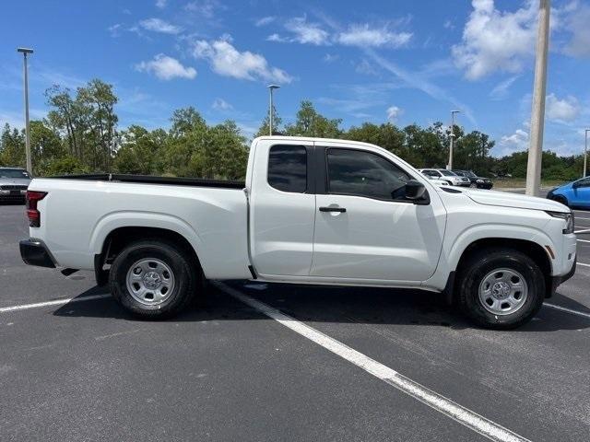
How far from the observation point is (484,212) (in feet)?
15.6

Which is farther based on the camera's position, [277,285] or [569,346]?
[277,285]

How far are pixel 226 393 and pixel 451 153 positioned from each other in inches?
1728

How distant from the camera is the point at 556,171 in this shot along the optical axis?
243 ft

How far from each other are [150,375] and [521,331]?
364 cm

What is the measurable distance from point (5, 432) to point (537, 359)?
407 centimetres

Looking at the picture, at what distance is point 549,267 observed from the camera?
4.86 meters

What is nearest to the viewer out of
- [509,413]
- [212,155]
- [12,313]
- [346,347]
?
[509,413]

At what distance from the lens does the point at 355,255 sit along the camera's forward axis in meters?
4.81

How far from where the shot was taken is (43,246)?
4922 mm

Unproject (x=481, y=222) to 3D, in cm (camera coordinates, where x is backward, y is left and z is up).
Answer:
(-475, -184, -1)

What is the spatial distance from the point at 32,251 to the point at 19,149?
160 ft

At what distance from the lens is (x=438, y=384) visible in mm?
3660

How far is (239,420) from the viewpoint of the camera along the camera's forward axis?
311cm

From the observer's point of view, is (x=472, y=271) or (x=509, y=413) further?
(x=472, y=271)

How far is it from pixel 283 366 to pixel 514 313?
2.50m

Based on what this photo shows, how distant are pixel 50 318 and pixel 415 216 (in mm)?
3925

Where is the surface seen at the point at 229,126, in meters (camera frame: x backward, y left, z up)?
(-47.06, 6.43, 9.21)

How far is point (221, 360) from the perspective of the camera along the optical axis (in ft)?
13.2

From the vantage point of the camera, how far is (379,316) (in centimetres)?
529

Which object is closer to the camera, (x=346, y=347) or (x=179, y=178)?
(x=346, y=347)

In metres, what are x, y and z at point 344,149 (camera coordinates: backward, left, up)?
(-4.96, -0.51, 0.73)

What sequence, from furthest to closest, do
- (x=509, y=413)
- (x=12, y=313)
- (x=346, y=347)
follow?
(x=12, y=313) → (x=346, y=347) → (x=509, y=413)
